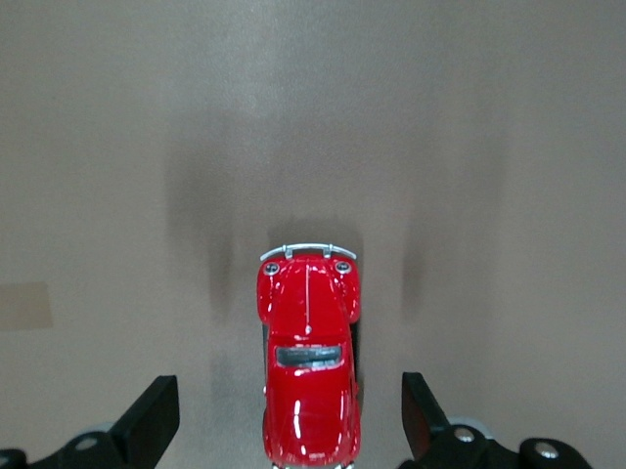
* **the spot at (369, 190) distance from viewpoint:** 17.7 cm
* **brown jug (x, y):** Not in frame
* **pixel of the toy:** (307, 352)
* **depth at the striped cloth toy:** Not in frame
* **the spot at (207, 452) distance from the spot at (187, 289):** 8.7 cm
